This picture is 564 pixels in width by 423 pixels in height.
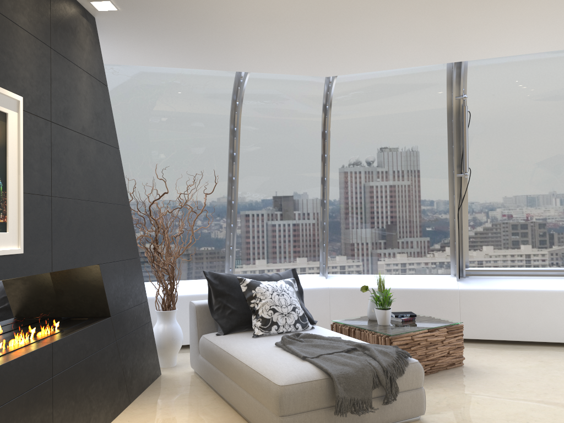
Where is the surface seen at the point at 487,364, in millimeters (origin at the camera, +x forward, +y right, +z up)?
(4808, 2025, -1505)

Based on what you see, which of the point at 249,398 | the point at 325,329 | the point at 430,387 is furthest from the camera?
the point at 325,329

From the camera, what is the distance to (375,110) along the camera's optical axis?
595 centimetres

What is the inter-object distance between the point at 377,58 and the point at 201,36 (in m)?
1.60

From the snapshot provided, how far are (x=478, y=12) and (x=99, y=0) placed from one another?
104 inches

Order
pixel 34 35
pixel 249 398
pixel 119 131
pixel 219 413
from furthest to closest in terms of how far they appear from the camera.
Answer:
1. pixel 119 131
2. pixel 219 413
3. pixel 249 398
4. pixel 34 35

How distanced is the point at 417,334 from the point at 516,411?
3.49 ft

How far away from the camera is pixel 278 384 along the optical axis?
305 centimetres

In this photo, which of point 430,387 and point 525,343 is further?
point 525,343

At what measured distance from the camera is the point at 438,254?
20.4ft

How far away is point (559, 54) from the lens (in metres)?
5.09

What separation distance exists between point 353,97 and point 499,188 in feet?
6.72

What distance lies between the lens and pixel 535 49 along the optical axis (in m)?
4.30

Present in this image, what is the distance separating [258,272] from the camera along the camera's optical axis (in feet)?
21.2

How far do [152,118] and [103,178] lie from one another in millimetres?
2260

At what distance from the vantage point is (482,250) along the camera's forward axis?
19.8 ft

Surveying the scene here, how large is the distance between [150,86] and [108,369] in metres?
3.17

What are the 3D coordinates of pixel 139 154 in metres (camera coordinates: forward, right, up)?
(5.68, -1.66, 0.66)

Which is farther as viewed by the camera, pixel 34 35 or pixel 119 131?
pixel 119 131

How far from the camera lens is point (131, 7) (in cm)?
332

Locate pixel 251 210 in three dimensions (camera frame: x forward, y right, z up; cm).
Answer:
(621, -39, 2)

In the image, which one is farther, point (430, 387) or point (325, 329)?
point (325, 329)

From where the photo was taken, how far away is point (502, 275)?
589 cm
